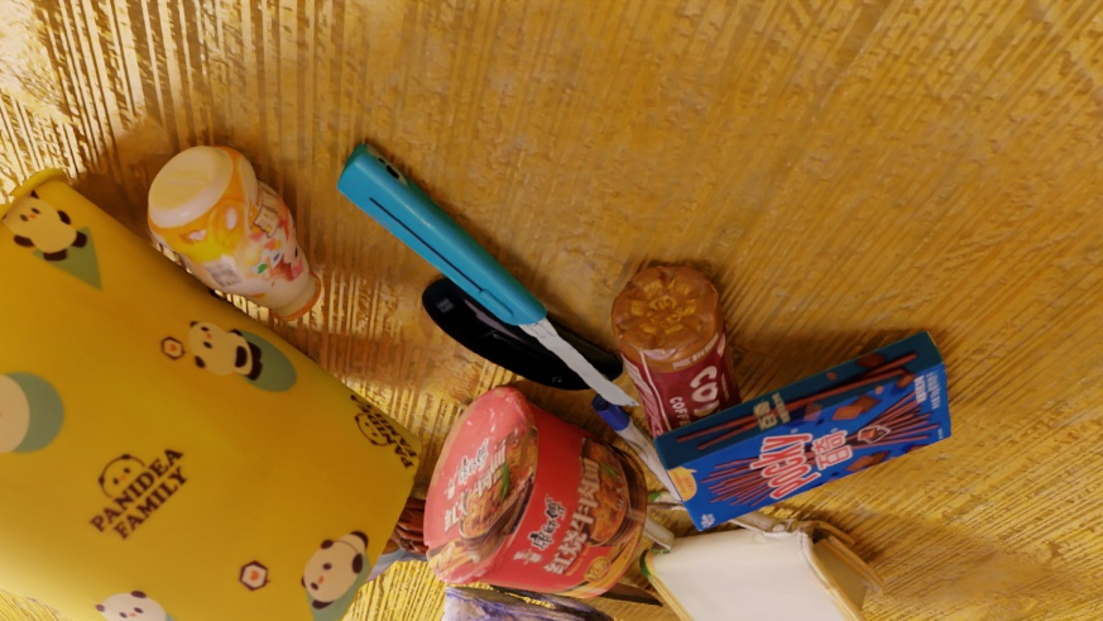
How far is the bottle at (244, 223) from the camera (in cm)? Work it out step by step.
Edge pixels: (164, 165), (315, 303)
Physical span across the view ≈ 11.1 cm
Span in the image = √((315 − 164)² + (303 − 165)²) = 205 px
Focal length ≈ 1160 px
Distance = focal length × physical span / span in the image = 1160 × 11.1 / 205 = 62.8 cm
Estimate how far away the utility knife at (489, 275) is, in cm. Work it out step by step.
Edge pixels: (347, 159), (633, 406)
Physical span across the view ≈ 21.1 cm
Span in the image = √((633 − 347)² + (406 − 159)²) = 378 px
Distance = focal length × physical span / span in the image = 1160 × 21.1 / 378 = 64.8 cm
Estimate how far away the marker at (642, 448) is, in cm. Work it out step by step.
Edge pixels: (594, 398), (681, 497)
Physical span across the view ≈ 9.2 cm
Span in the image = √((681 − 594)² + (497 − 398)²) = 132 px
Distance = focal length × physical span / span in the image = 1160 × 9.2 / 132 = 80.8 cm
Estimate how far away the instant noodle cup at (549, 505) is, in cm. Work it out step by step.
Edge pixels: (425, 498), (648, 498)
Physical span across the view ≈ 15.2 cm
Span in the image = 648 − 425 = 223 px
Distance = focal length × physical span / span in the image = 1160 × 15.2 / 223 = 79.1 cm
